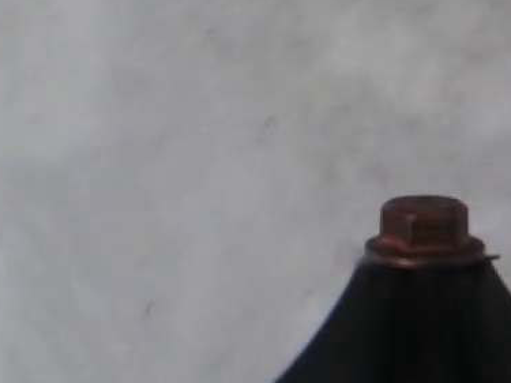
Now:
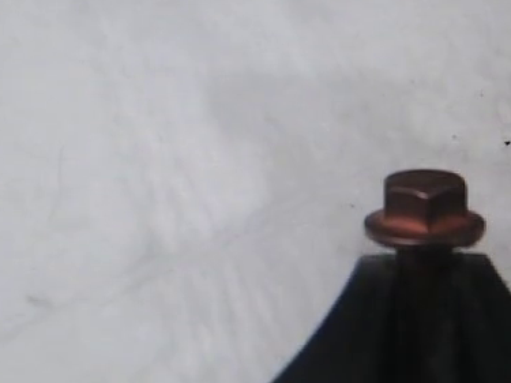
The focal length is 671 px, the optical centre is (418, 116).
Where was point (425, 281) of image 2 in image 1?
moved
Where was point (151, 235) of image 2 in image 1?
out of view
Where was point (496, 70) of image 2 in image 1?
out of view
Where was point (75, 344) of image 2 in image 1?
out of view
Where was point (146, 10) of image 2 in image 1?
out of view
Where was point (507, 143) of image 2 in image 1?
out of view
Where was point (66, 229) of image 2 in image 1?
out of view
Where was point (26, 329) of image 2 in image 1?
out of view
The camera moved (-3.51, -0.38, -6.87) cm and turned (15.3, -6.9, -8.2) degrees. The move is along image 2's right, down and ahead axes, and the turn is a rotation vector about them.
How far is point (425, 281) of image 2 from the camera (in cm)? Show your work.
Match in image 1: it moved, so can't triangulate
Depth ≈ 10.3 cm
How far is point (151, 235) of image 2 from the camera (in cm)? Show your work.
Match in image 1: out of view, so can't triangulate
Depth ≈ 28.5 cm
